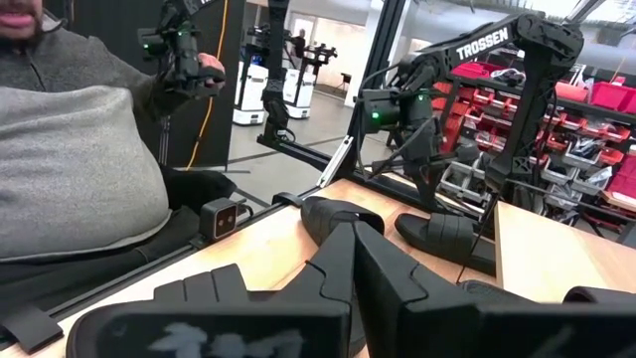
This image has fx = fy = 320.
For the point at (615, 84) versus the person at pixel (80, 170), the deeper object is the point at (615, 84).
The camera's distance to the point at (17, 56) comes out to 19.9 in.
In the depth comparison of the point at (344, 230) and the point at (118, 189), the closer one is the point at (344, 230).
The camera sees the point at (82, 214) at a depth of 20.9 in.
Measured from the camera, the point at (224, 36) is 81.3 in away.
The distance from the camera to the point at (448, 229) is 21.3 in.
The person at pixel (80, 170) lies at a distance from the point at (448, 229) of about 24.8 in.
